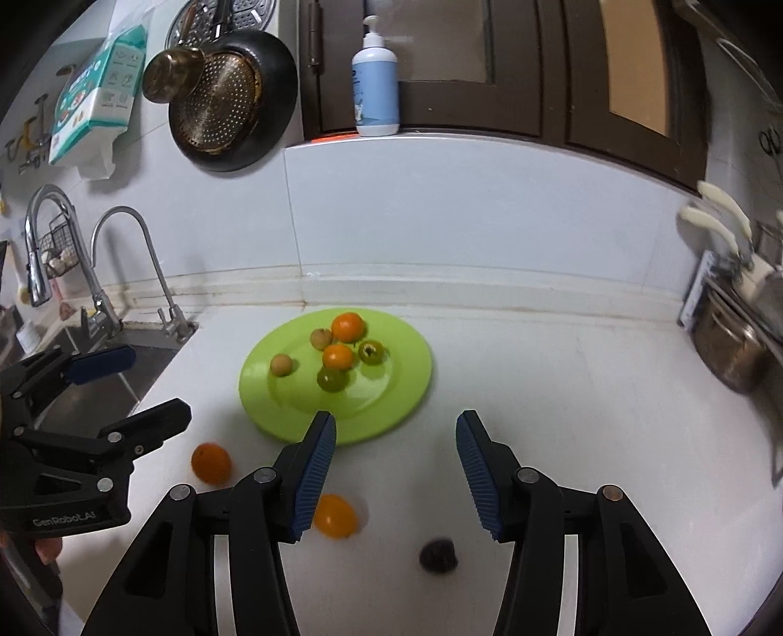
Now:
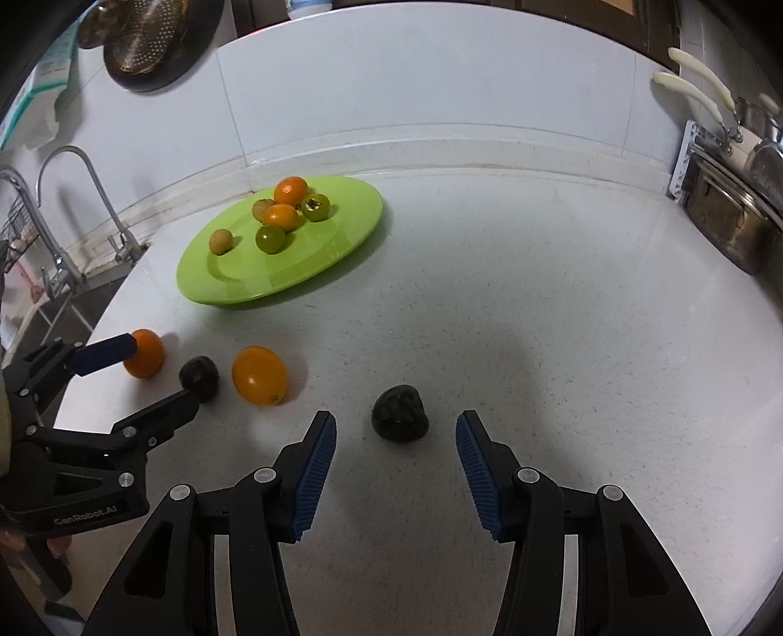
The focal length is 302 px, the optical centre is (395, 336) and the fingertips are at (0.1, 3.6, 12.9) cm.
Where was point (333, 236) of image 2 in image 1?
[386, 386]
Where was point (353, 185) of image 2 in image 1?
[403, 331]
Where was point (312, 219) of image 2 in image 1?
[366, 362]
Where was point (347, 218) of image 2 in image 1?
[398, 366]
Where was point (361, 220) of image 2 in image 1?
[410, 371]
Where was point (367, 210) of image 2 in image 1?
[415, 361]
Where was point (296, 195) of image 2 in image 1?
[353, 333]
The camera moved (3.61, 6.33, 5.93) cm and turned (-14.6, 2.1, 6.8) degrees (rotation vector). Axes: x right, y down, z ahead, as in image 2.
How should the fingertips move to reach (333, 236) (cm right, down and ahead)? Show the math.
Same point in image 1: (386, 386)
Lens distortion: too large to triangulate
Depth ~ 25.5 cm
Right of the camera ~ -5.5 cm
Down from the camera ~ -8.9 cm
Offset = (right, down, depth) - fingertips = (-5.5, -8.9, 25.5) - (0.1, 3.6, 12.9) = (-5.6, -12.5, 12.6) cm
Would the fingertips close on that exact spot? no
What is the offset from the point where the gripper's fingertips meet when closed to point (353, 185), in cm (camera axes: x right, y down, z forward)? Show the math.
Same point in image 1: (403, 331)
Lens distortion: too large to triangulate
Depth ~ 29.8 cm
Right of the camera ~ -4.6 cm
Down from the camera ~ -16.4 cm
Offset = (right, down, depth) - fingertips = (-4.6, -16.4, 29.8) - (0.1, 3.6, 12.9) = (-4.7, -20.0, 16.9) cm
Would the fingertips close on that exact spot? no
